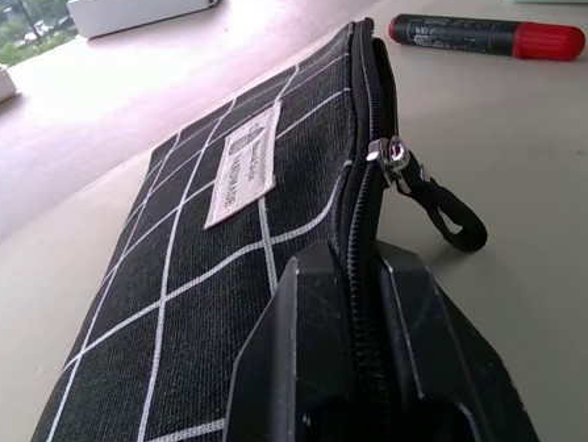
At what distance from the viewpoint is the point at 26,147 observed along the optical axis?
0.382 meters

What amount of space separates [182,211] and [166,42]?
0.407 metres

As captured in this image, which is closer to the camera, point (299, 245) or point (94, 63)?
point (299, 245)

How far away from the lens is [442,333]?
0.218 ft

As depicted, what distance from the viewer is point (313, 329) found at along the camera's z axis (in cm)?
6.5

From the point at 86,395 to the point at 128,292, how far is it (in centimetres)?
3.3

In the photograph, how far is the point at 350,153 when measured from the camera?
12.0 cm

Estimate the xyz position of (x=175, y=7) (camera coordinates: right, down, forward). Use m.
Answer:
(-0.134, -0.243, 0.590)

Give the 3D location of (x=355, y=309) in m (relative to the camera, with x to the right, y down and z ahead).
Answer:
(0.009, 0.013, 0.075)

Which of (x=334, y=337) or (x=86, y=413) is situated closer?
(x=334, y=337)

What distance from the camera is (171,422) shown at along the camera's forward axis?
0.107 m

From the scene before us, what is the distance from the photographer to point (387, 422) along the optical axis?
65mm

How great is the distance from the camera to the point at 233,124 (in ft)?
0.657

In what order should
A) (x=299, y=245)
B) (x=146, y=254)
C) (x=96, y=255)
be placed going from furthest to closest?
(x=96, y=255) > (x=146, y=254) > (x=299, y=245)

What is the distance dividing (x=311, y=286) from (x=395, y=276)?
13mm

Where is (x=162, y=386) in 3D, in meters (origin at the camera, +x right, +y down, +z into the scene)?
(-0.030, 0.037, 0.116)

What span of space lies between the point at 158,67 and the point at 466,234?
1.234ft

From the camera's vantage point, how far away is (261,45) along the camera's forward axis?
0.435m

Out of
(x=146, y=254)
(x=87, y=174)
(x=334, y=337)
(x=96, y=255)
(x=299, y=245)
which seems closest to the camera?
(x=334, y=337)

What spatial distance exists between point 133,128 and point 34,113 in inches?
5.92

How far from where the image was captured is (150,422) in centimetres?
11.0

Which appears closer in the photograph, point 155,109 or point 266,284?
point 266,284
